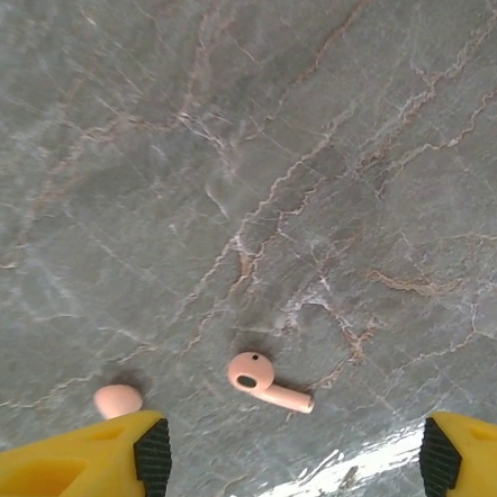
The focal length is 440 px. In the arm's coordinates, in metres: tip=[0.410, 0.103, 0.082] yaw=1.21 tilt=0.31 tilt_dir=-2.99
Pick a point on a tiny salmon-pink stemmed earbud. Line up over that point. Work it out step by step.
Tiny salmon-pink stemmed earbud: pixel (250, 368)
Where the gripper would land: (322, 336)
Error right in the image ≈ -0.023 m
Error up in the image ≈ -0.008 m
Image right, in the arm's axes = (cos(yaw), sin(yaw)) = (cos(1.21), sin(1.21)) = (0.353, 0.936)
Image up, in the arm's axes = (-sin(yaw), cos(yaw)) = (-0.936, 0.353)
Move = error right * image right + error up * image up = -0.023 * (0.353, 0.936) + (-0.008) * (-0.936, 0.353) = (-0.001, -0.024) m
New position = tip + move = (0.410, 0.103) + (-0.001, -0.024) = (0.409, 0.079) m
Distance to move = sqrt((-0.001)^2 + (-0.024)^2) = 0.024 m
Lined up before moving (within 0.02 m)? 0.024 >= 0.02, so no
